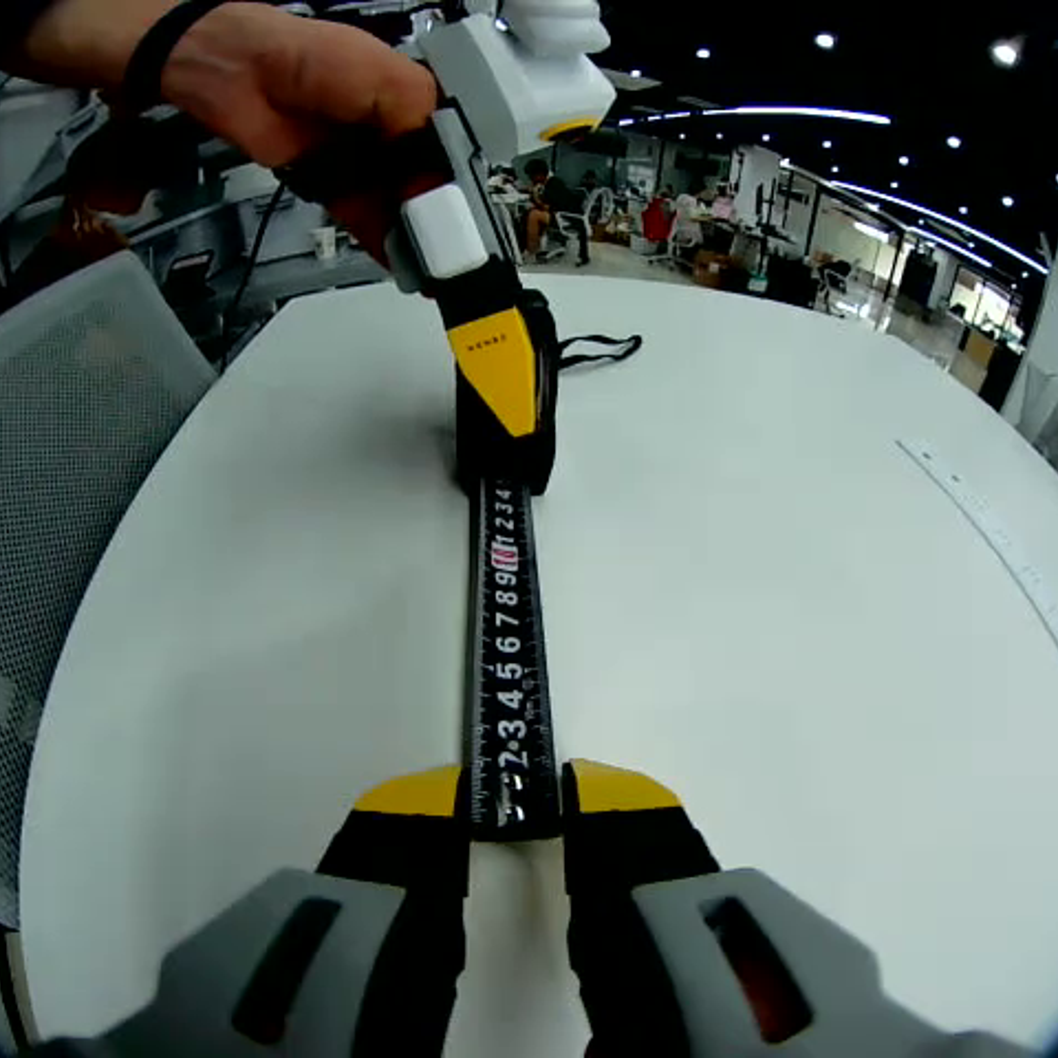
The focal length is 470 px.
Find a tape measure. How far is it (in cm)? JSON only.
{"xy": [510, 721], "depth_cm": 12.3}
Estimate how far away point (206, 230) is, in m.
0.865
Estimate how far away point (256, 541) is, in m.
0.190
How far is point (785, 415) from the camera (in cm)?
30.7
